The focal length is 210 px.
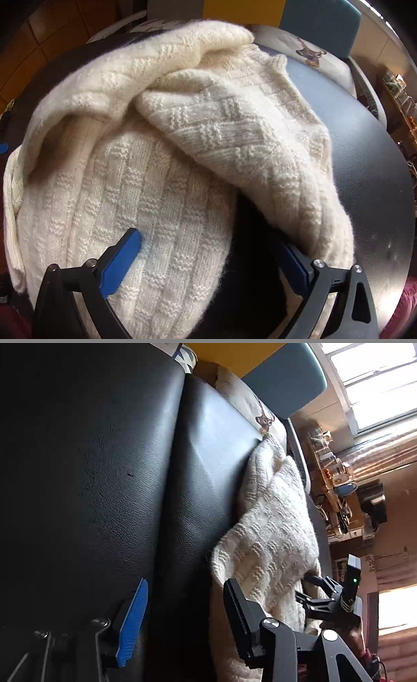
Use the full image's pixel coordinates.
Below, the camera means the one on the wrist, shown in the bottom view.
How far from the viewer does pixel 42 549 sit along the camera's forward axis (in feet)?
0.383

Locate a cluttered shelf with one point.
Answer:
(337, 494)

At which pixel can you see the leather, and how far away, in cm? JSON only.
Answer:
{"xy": [68, 460], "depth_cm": 15.2}

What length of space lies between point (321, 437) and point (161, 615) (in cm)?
159.2

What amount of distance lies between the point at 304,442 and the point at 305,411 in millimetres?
248

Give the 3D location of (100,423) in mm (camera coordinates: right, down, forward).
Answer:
(-114, -100, 188)

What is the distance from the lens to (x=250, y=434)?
423 millimetres

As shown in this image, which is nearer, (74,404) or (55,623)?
(55,623)

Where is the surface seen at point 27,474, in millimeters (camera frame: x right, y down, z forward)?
(-149, -36, 120)

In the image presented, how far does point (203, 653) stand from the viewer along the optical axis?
0.619 ft

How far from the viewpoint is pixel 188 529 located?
22.4cm

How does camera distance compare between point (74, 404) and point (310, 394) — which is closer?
point (74, 404)

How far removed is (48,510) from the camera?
0.419 ft

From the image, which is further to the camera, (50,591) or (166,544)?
(166,544)

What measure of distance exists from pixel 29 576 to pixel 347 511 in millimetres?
2265

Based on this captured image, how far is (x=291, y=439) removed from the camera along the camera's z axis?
1001 mm

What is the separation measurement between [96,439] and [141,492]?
7.5cm

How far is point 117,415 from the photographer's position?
206 millimetres

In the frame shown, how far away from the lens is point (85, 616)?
0.123m

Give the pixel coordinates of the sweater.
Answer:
(270, 533)
